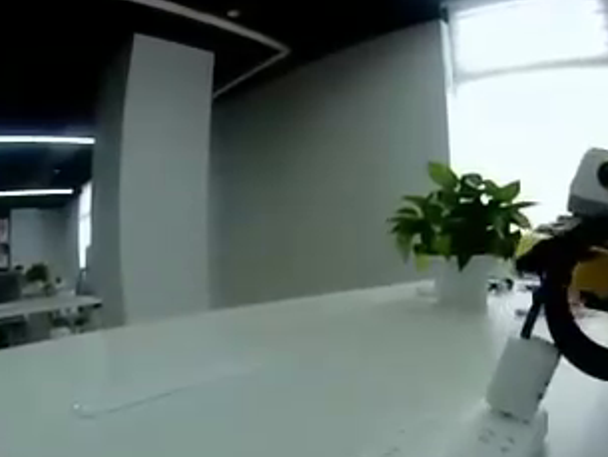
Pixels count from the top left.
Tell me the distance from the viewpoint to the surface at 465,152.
Its depth is about 2.325 metres.
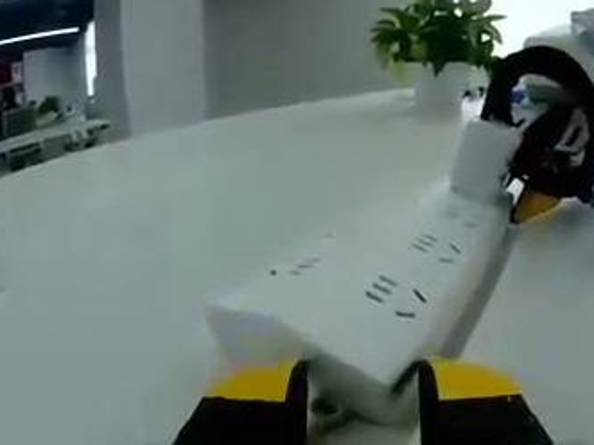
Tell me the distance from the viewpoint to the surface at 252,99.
Its depth is about 3.387 metres.
